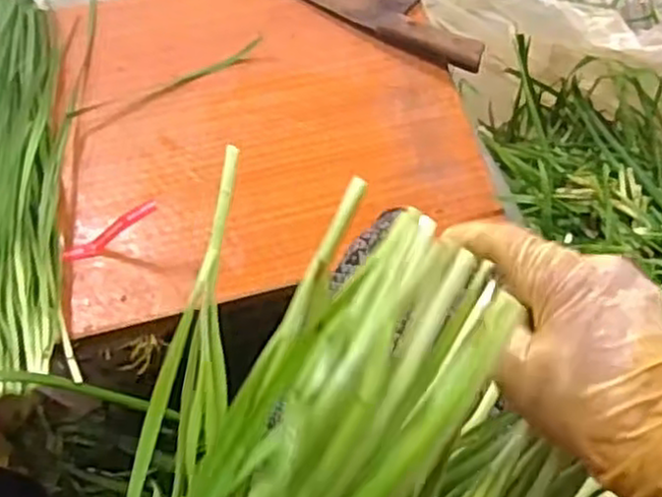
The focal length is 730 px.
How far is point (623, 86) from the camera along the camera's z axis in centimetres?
92.2

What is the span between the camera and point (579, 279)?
11.68 inches

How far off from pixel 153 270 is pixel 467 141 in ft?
1.01

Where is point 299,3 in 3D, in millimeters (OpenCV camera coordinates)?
(-30, -254, 759)

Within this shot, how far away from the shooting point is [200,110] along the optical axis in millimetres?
704

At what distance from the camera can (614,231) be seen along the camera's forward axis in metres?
0.83

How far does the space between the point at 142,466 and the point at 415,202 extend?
0.42 m

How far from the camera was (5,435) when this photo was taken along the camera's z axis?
89.3cm

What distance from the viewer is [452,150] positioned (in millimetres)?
677

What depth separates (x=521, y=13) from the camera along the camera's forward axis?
0.84 metres

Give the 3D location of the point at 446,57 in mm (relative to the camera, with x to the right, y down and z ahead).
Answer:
(116, -189, 711)

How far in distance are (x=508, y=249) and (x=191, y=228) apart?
0.39 metres

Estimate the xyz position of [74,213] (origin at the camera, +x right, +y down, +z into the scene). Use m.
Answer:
(-0.226, -0.032, 0.675)

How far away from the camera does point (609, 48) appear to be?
2.689 feet

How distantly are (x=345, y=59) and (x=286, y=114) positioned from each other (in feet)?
0.30

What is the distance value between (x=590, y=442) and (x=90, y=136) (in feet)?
1.82

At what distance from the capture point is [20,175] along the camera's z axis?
648 mm
